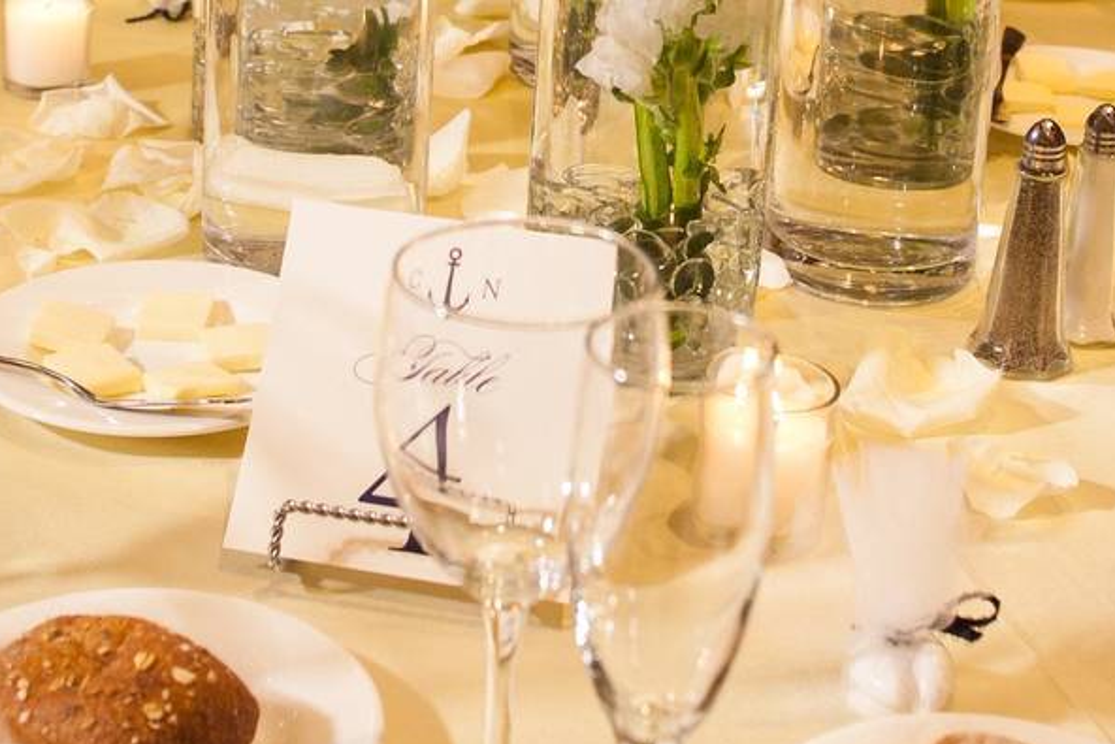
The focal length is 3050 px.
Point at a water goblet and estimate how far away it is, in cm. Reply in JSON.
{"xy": [662, 646], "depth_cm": 86.0}
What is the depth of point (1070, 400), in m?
1.344
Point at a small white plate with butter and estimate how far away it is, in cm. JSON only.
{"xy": [121, 339], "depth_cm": 128.8}
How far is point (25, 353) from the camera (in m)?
1.260
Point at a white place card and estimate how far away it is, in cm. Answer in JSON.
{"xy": [345, 368], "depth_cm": 114.4}
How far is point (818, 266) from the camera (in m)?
1.431
